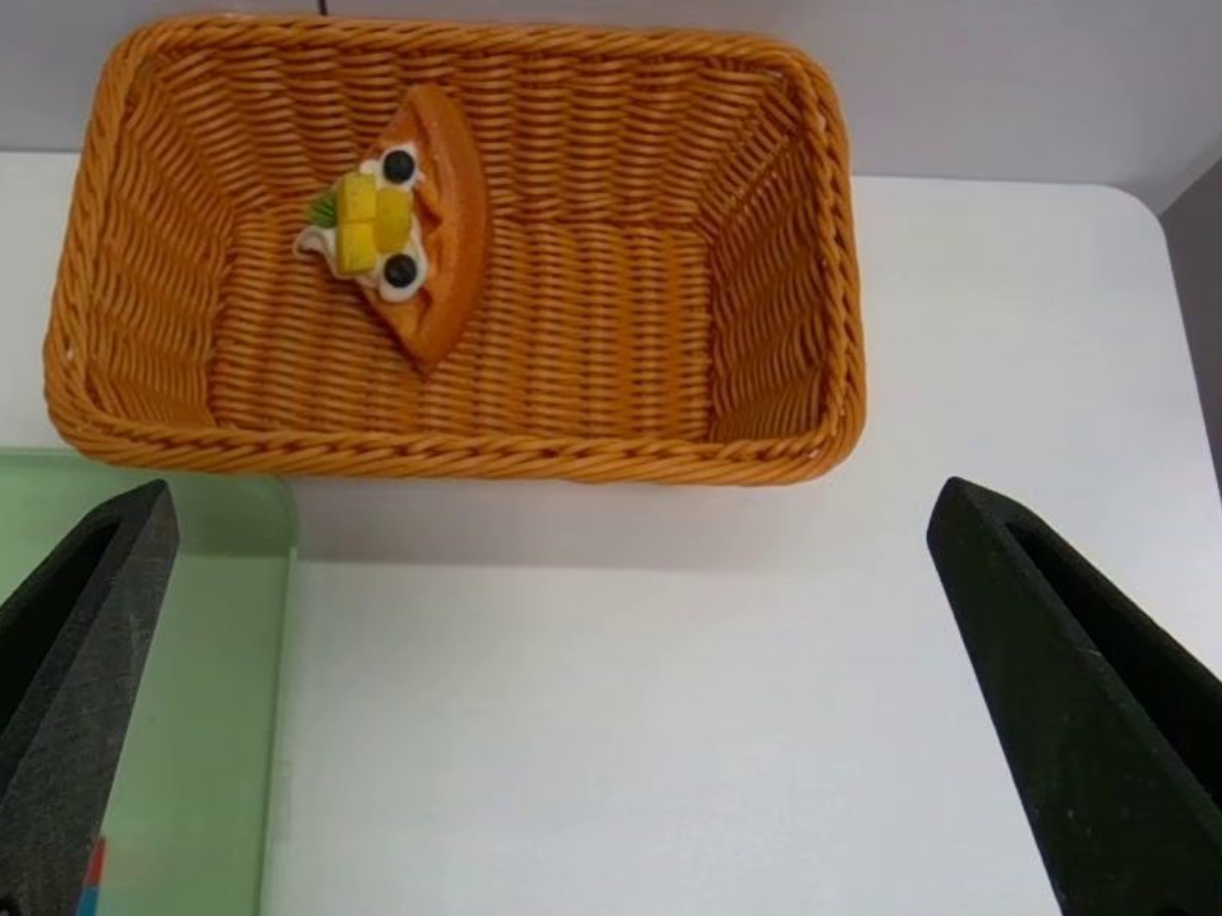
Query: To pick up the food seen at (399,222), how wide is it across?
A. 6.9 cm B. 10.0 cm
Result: A
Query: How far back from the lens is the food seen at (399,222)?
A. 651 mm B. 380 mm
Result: B
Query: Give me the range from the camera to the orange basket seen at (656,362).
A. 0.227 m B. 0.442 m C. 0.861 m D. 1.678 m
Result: B
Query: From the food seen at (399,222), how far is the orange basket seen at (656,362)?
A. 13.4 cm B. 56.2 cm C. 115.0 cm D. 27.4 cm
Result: A
